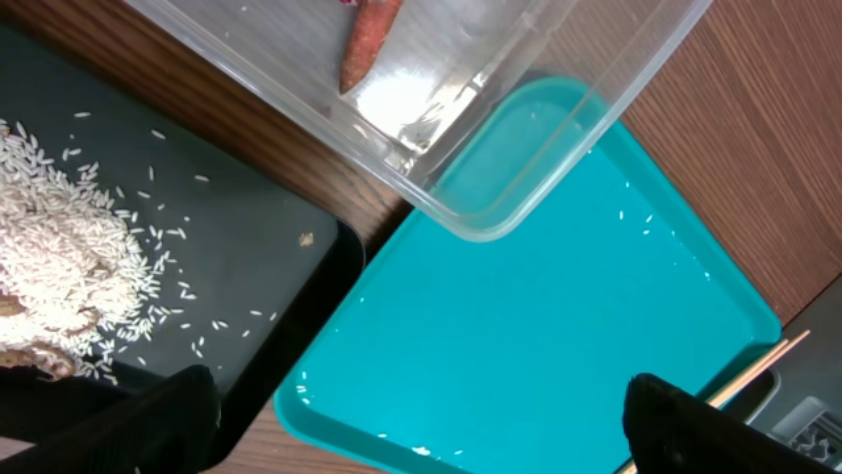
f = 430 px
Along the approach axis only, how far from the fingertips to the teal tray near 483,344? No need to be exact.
Estimated 0.19 meters.

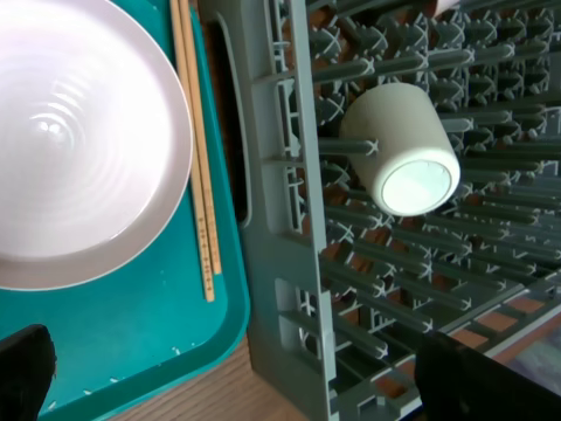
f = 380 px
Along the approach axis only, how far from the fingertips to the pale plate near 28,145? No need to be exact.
Estimated 0.16 meters.

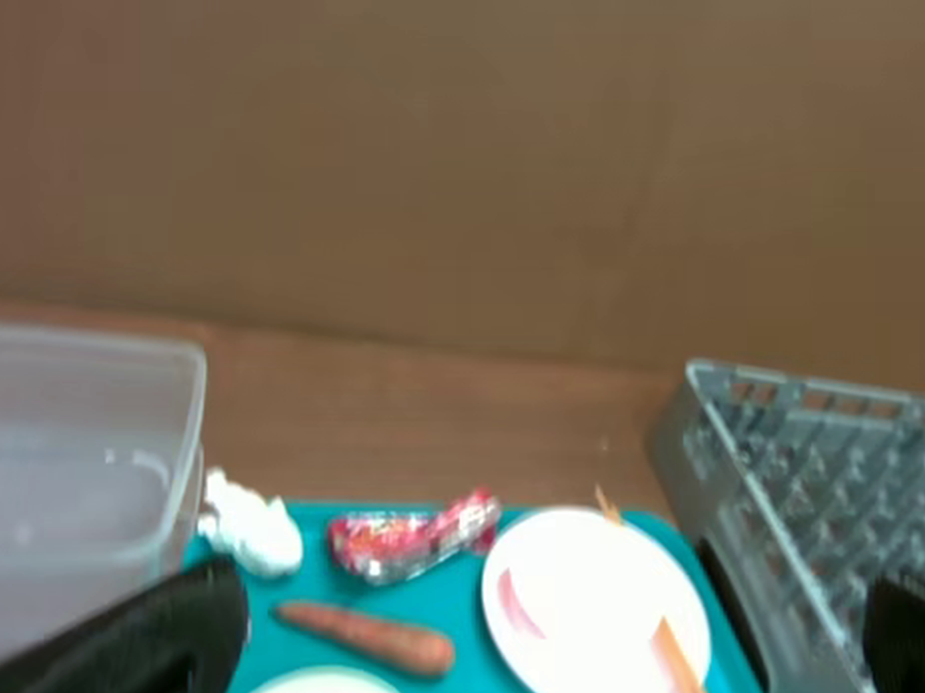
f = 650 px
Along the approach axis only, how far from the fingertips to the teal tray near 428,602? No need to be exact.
Estimated 0.29 meters.

